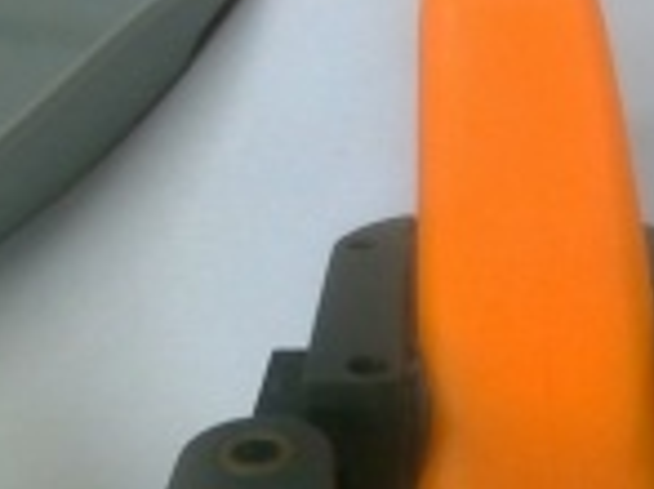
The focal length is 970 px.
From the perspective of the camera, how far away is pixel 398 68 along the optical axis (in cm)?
20.1

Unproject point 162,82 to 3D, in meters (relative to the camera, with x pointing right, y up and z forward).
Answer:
(-0.037, 0.038, 0.229)

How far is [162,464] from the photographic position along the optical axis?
0.177m

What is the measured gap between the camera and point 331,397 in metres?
0.076

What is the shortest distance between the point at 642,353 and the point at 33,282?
168 millimetres

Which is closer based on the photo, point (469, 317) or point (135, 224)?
point (469, 317)

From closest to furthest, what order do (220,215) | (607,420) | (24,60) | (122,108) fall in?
(607,420)
(220,215)
(122,108)
(24,60)

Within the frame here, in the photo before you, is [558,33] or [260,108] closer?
[558,33]

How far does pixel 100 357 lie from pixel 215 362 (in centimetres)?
2.8

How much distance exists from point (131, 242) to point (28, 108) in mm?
34

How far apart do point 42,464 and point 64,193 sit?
0.223ft

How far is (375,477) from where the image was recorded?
0.076 m

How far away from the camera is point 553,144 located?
0.086 m

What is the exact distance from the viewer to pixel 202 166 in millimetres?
214

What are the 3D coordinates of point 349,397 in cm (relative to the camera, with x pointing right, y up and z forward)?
(0.2, -1.2, 7.5)

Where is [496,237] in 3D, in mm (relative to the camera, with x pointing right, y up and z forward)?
(15, 1, 83)

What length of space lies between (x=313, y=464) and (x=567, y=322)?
2.5cm

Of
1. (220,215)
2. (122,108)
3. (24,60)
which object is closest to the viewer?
(220,215)

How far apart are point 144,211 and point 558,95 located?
0.464 feet

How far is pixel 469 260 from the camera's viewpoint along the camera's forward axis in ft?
0.272

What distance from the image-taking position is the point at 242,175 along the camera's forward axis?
0.678 ft

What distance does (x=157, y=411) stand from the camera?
184 millimetres

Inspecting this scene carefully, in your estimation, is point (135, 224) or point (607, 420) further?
point (135, 224)
